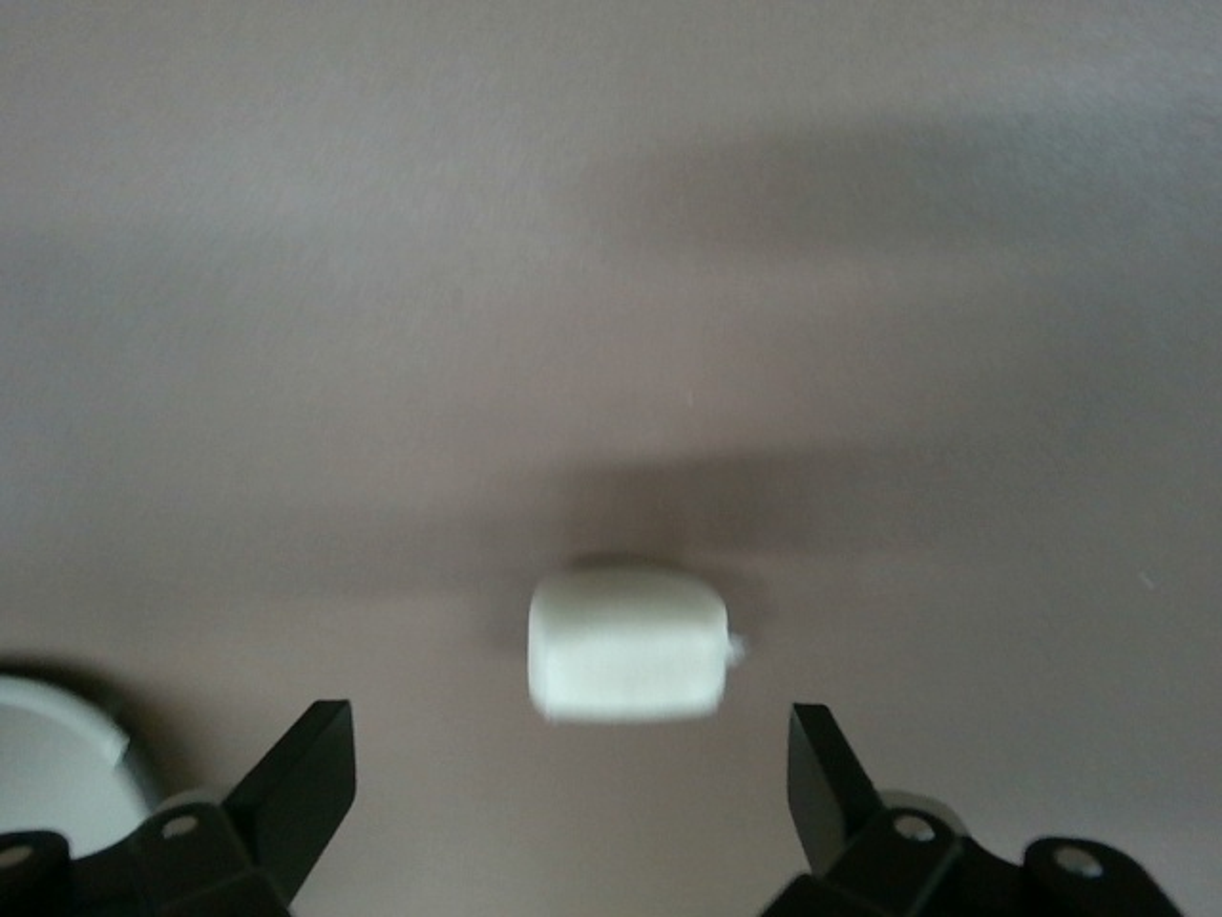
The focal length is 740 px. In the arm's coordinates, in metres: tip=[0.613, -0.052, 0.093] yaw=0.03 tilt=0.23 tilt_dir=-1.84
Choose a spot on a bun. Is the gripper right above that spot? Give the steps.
Bun: pixel (627, 644)
Going straight down, the gripper lands at: (598, 597)
Offset right in the picture: about 0.009 m
Offset up in the picture: about -0.009 m
Picture right, in the arm's axes = (cos(yaw), sin(yaw)) = (cos(0.03), sin(0.03)) = (1.000, 0.030)
Picture up, in the arm's axes = (-sin(yaw), cos(yaw)) = (-0.030, 1.000)
Move = offset right * picture right + offset up * picture up = 0.009 * (1.000, 0.030) + (-0.009) * (-0.030, 1.000) = (0.009, -0.009) m
New position = tip + move = (0.613, -0.052) + (0.009, -0.009) = (0.622, -0.061) m
Distance to move = sqrt(0.009^2 + (-0.009)^2) = 0.013 m
Lined up (within 0.02 m)? 0.013 < 0.02, so yes
